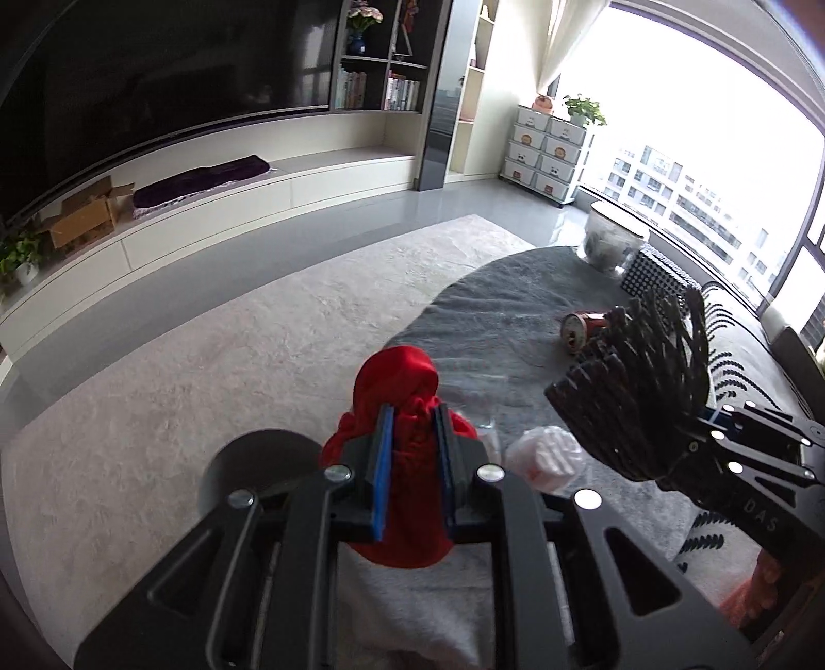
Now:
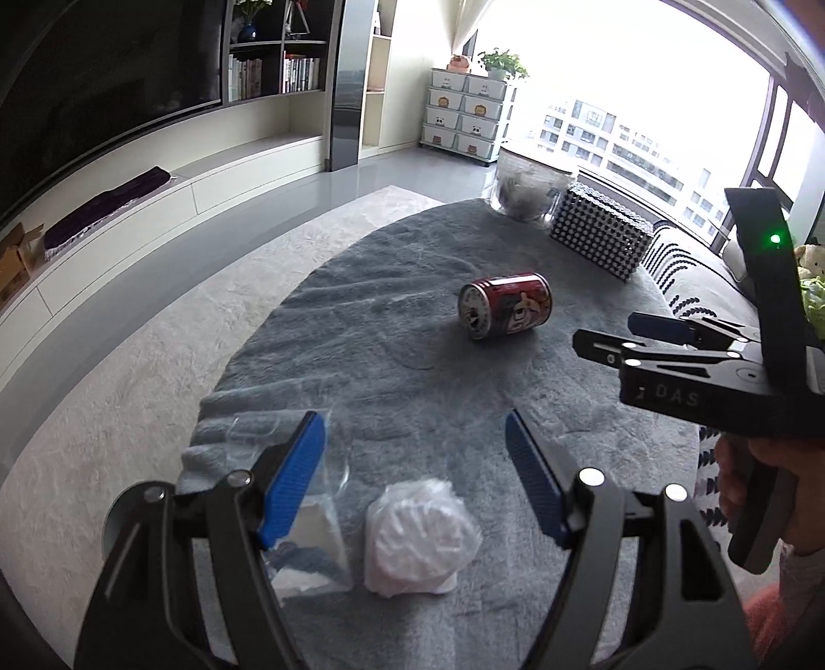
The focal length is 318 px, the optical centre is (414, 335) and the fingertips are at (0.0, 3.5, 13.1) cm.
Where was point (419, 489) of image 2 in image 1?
[553, 428]
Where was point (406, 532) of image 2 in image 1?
[554, 445]
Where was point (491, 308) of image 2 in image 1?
[586, 333]
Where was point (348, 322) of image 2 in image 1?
[487, 327]
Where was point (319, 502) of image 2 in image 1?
[489, 433]
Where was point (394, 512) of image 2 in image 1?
[547, 434]
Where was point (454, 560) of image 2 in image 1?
[577, 465]
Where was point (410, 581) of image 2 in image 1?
[556, 474]
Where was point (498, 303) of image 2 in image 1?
[591, 330]
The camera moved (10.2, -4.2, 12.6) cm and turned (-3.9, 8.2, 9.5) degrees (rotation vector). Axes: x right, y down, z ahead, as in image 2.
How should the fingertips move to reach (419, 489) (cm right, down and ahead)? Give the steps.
In image 1: (553, 428)
Lens distortion: noticeable, but triangulation still works here
Corrected for the turn = (553, 428) rotated by (3.9, -8.2, -9.5) degrees = (511, 382)
Parallax in y = 382 - 489 = -107 px
Pixels from centre = 382 - 335 = 47 px
Depth = (focal length · move down - pixels from centre · move ahead) / parallax = (318 · (-4.2) - 47 · 12.6) / (-107) = (-1335.6 - 592.2) / (-107) = -1927.8 / (-107) = 18.0 cm
Right of the camera ≈ 0.3 cm
Down from the camera ≈ 9.5 cm
From the fingertips = (right, down, depth) - fingertips = (0.3, 9.5, 18.0) - (0.0, 3.5, 13.1) = (0.3, 6.0, 4.9) cm
Would closing now pinch that exact spot? no
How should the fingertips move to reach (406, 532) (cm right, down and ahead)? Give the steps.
In image 1: (554, 445)
Lens distortion: too large to triangulate
Depth ≈ 14.1 cm
Right of the camera ≈ -0.4 cm
Down from the camera ≈ 10.2 cm
From the fingertips = (right, down, depth) - fingertips = (-0.4, 10.2, 14.1) - (0.0, 3.5, 13.1) = (-0.4, 6.7, 1.0) cm
Would closing now pinch that exact spot? no
